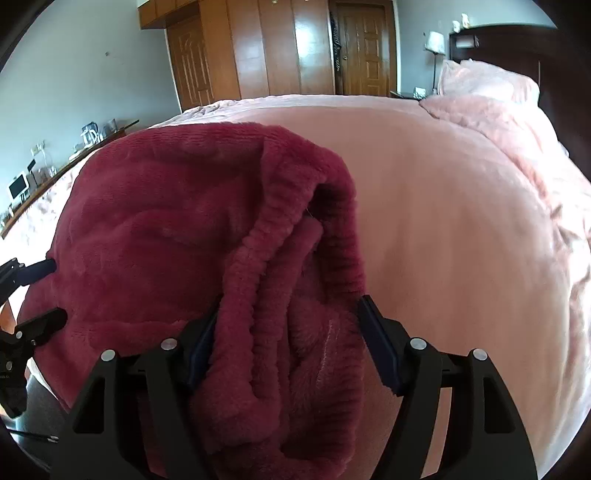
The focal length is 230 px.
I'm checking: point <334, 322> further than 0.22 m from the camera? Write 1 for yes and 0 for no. 0
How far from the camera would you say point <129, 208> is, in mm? 113 mm
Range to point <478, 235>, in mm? 165 mm
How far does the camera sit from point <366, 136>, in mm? 320 mm
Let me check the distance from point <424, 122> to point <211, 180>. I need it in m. 0.49 m
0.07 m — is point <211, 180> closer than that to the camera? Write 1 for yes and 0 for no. 0
